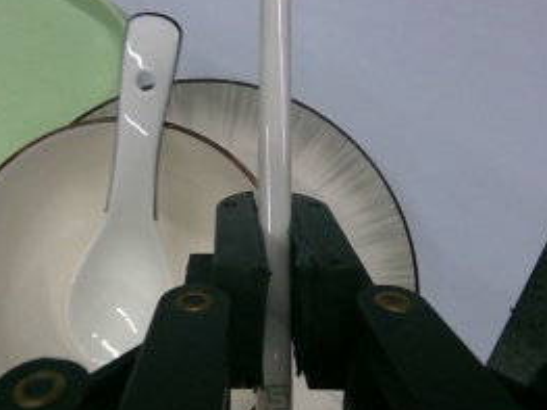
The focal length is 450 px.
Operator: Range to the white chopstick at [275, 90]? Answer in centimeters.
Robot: 8.3 cm
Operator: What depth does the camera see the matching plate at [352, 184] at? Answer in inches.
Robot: 8.2 in
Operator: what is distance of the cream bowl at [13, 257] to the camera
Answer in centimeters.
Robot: 15.7 cm
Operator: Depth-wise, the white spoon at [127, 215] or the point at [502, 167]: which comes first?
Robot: the white spoon at [127, 215]
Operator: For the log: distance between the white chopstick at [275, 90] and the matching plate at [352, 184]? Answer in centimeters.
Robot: 13.1 cm
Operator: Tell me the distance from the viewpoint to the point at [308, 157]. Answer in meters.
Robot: 0.208 m
